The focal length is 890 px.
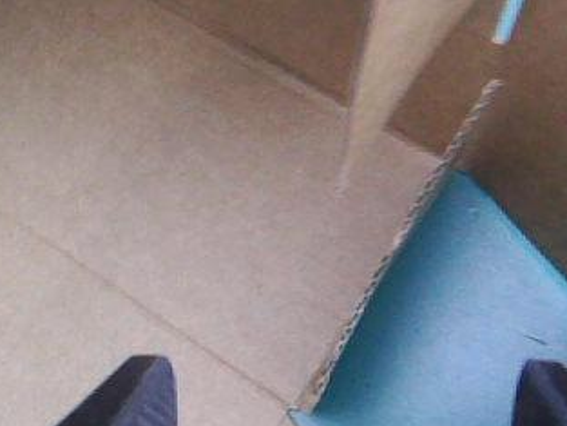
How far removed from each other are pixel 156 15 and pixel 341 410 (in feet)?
0.54

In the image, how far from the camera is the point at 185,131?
1.081 feet

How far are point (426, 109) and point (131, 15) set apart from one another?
12.5 cm

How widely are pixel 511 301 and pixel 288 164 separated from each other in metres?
0.09

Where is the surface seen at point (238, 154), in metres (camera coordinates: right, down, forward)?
(-0.016, -0.021, 0.324)

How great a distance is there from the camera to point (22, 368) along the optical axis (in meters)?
0.32

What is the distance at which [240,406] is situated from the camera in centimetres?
30.2

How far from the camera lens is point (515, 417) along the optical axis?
11.8 centimetres

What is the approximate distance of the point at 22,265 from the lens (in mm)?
327

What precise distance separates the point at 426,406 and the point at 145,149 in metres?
0.14

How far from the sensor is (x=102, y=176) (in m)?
0.33

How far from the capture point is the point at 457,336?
29.7 cm

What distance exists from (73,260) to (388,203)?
11.4 cm

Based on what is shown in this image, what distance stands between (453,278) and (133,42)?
0.15 metres

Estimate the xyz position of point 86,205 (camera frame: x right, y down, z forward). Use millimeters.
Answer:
(-71, -3, 329)

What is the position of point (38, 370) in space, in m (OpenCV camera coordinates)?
(-0.084, 0.054, 0.316)

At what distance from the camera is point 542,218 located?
0.942 ft

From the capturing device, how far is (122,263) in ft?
1.05
